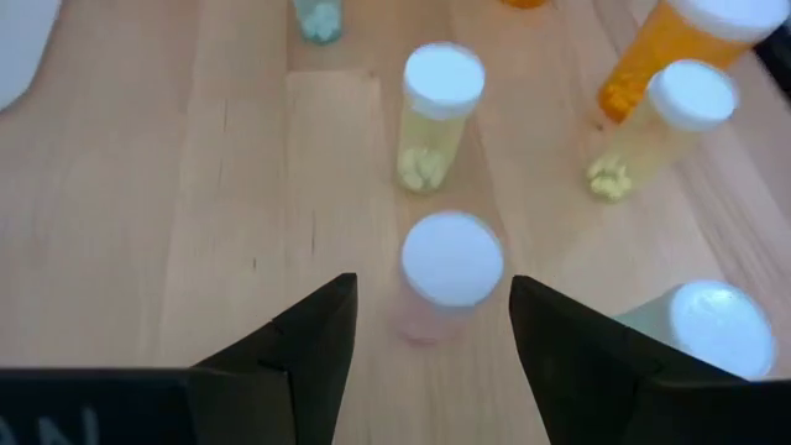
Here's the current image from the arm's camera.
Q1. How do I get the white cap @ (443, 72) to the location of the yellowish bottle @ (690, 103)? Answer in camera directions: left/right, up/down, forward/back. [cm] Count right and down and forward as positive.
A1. +8.7, +0.8, +0.7

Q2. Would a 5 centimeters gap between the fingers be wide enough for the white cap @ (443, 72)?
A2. Yes

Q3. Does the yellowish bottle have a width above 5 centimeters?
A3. No

